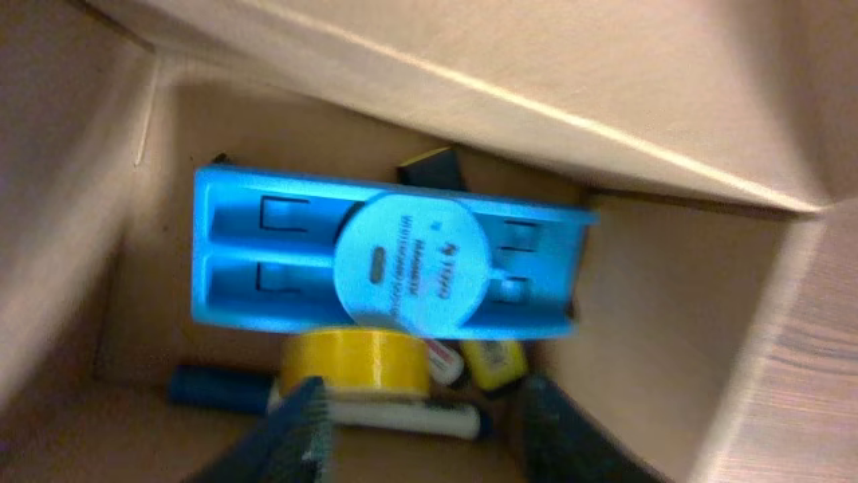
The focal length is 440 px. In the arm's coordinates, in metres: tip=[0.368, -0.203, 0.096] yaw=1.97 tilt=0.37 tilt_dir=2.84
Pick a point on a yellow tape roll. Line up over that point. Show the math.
Yellow tape roll: at (370, 361)
Spot straight below the gripper: (388, 312)
Gap right in the picture ≈ -0.008 m
Gap up in the picture ≈ -0.012 m
Picture right, in the arm's axes = (cos(yaw), sin(yaw)) = (cos(1.97), sin(1.97)) = (-0.389, 0.921)
Picture up, in the arm's axes = (-sin(yaw), cos(yaw)) = (-0.921, -0.389)
Move = gap right × picture right + gap up × picture up = -0.008 × (-0.389, 0.921) + (-0.012) × (-0.921, -0.389) = (0.014, -0.003) m
Goal = tip + move = (0.368, -0.203) + (0.014, -0.003) = (0.382, -0.206) m
Length of the move = √(0.014² + (-0.003)²) = 0.014 m
Lined up already (within 0.02 m)? 0.014 < 0.02, so yes
